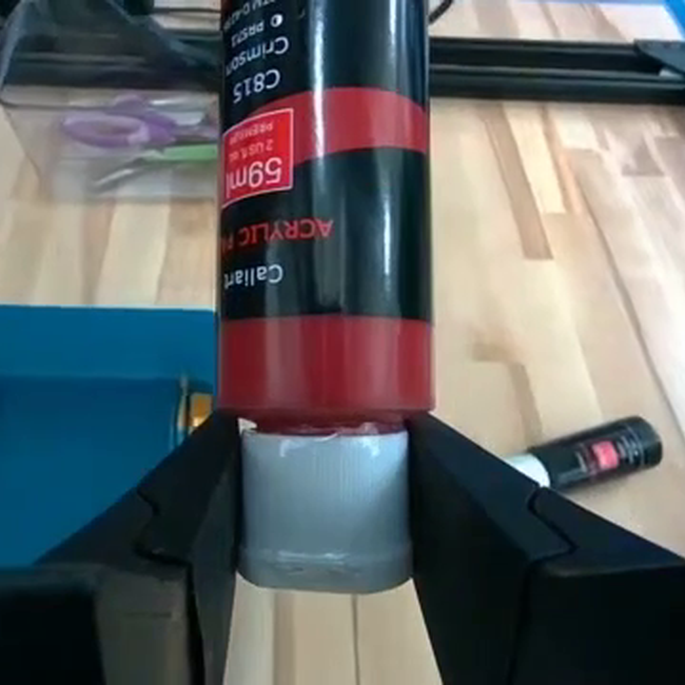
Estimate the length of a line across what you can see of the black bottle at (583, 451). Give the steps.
Real size ≈ 2.9 cm
Endpoints: (578, 433), (592, 482)
Size in the image = √((592 - 578)² + (482 - 433)²) = 51 px
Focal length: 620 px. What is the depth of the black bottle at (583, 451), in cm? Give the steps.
Depth = focal length × real size / size in the image = 620 × 2.9 / 51 = 35.3 cm
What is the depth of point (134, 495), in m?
0.07
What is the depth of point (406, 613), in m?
0.34
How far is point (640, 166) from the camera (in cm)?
55.3
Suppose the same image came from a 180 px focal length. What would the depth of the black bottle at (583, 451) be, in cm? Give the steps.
Depth = focal length × real size / size in the image = 180 × 2.9 / 51 = 10.2 cm
